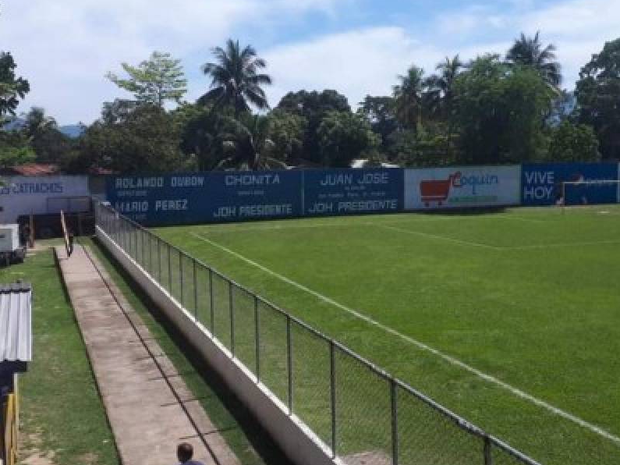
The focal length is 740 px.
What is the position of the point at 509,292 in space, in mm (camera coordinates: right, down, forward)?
(5208, 1575, 19378)

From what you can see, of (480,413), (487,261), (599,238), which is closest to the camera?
(480,413)

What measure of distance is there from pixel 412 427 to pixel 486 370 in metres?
3.68

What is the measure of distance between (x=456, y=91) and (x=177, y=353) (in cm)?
4961

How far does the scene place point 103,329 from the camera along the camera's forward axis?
16.9 m

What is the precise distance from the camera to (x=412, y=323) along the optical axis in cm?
1598

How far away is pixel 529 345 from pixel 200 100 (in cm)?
6026

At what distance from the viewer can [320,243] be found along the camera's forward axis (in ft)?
101

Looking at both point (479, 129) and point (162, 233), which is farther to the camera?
point (479, 129)

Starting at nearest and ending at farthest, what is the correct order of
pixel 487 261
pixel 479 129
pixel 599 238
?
pixel 487 261, pixel 599 238, pixel 479 129

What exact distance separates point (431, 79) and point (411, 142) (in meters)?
6.33

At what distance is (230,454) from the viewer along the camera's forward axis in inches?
386

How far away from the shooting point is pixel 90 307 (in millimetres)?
19359

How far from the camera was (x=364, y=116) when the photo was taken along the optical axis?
79.0 meters

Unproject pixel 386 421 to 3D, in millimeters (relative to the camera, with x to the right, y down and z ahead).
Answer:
(980, 2426, 9542)

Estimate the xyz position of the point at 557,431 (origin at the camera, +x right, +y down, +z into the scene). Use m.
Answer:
(3.26, 2.63, 9.83)

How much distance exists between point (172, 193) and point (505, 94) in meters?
28.3

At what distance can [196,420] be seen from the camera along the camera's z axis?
11.0m

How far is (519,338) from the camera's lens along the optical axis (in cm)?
1454

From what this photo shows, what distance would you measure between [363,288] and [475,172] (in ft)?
99.2

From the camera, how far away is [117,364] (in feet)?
46.1

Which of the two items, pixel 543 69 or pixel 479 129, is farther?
pixel 543 69

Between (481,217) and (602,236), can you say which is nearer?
(602,236)
